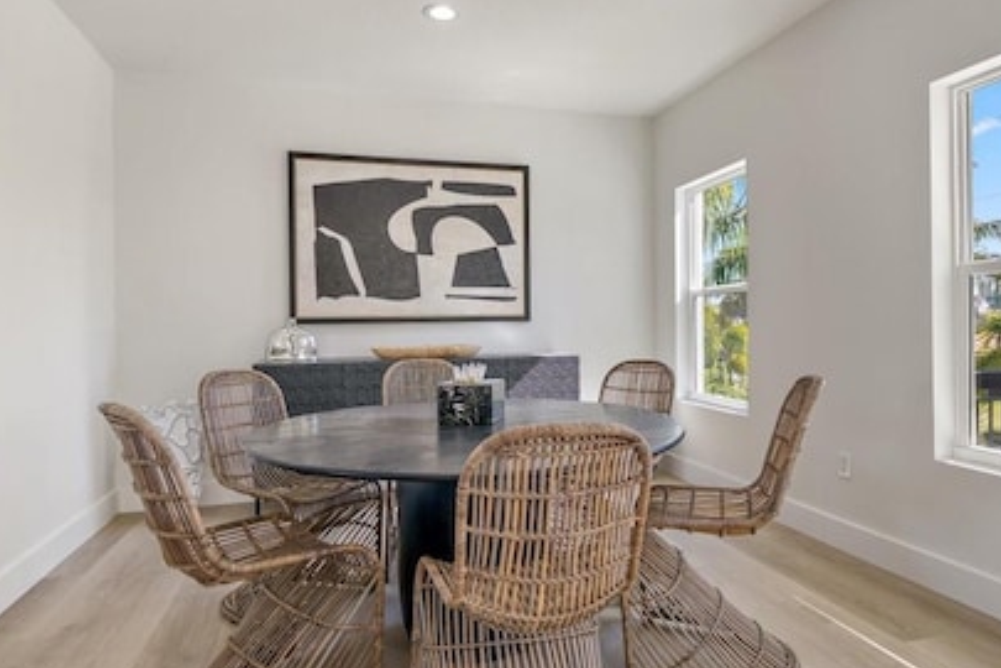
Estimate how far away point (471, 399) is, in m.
2.39
